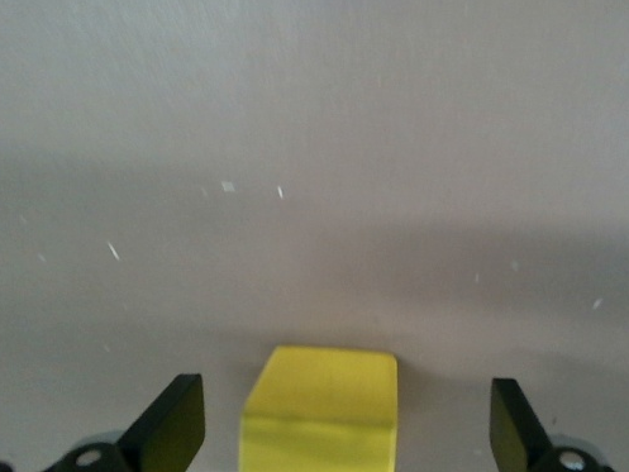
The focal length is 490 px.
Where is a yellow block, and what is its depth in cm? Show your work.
Location: (320, 413)
Endpoints: (242, 429), (395, 429)
Size in pixels = 395 - 242 = 153 px
Physical size ≈ 4.8 cm
Distance from the camera = focal length * physical size / size in pixels = 490 * 4.8 / 153 = 15.4 cm
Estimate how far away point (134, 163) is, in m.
0.19
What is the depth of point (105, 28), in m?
0.18
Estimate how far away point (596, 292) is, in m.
0.19
